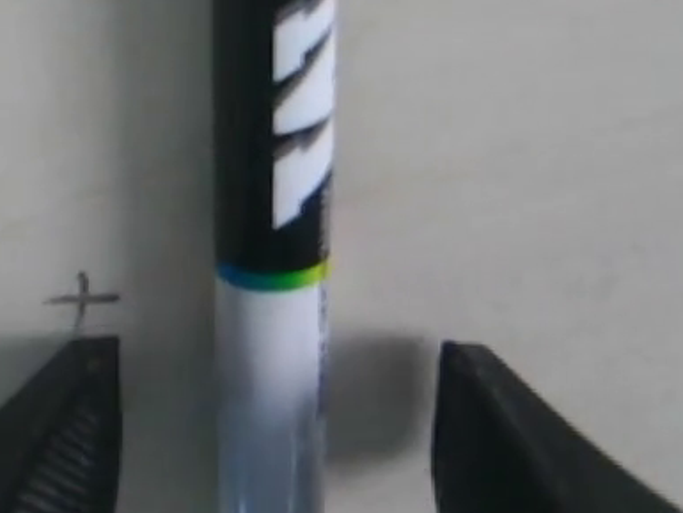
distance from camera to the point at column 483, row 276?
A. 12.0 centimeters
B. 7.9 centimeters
A.
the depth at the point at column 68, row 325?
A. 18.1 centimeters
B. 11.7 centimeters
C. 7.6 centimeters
B.
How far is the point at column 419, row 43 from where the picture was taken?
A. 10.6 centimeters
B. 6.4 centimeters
A.
